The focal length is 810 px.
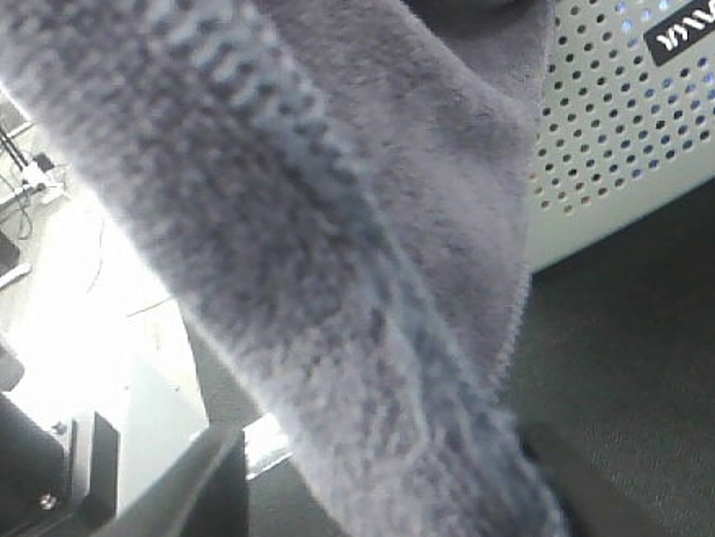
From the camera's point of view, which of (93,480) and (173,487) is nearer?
(173,487)

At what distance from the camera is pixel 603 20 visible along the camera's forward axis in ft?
1.283

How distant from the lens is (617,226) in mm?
447

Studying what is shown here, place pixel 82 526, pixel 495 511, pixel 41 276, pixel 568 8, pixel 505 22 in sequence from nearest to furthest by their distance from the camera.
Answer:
pixel 495 511 < pixel 505 22 < pixel 568 8 < pixel 82 526 < pixel 41 276

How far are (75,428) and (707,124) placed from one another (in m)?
0.431

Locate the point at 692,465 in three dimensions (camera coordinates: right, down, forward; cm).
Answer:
(14.0, 8.3, 34.1)

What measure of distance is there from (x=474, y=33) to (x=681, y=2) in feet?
0.527

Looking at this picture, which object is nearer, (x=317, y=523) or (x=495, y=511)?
(x=495, y=511)

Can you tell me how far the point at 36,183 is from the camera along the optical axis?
3.036 meters

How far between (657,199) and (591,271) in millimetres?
52

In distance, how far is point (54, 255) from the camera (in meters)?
2.489

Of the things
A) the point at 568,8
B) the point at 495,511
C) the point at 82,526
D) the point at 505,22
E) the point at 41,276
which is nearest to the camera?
the point at 495,511

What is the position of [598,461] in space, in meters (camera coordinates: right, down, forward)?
(0.108, 0.086, 0.364)

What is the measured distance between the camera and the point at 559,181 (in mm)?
425

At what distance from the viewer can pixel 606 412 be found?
38.0cm

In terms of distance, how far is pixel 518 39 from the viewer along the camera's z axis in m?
0.307

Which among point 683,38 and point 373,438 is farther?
point 683,38

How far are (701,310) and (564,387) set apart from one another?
0.247 ft

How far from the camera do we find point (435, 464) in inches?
3.45

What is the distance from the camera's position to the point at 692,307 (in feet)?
1.305

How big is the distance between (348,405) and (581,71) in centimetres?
34.6

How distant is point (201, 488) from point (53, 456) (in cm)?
46.8

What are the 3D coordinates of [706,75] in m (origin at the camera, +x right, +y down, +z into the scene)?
(0.177, -0.098, 0.415)
